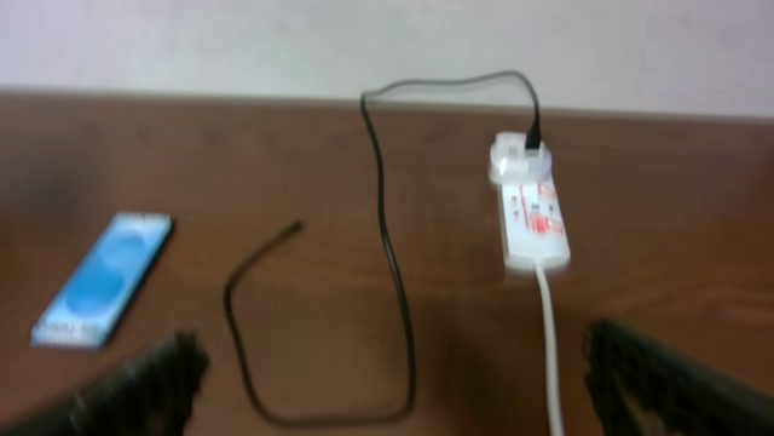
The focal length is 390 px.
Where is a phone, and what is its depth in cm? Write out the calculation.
Pixel: (81, 315)
Opposite edges: (61, 345), (157, 215)
Size in pixels = √((157 − 61)² + (345 − 215)²) = 162 px
Actual size ≈ 15.8 cm
Depth = focal length × actual size ÷ size in pixels = 390 × 15.8 ÷ 162 = 38.0 cm
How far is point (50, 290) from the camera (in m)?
0.408
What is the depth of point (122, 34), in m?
0.584
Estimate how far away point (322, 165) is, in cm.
53.1
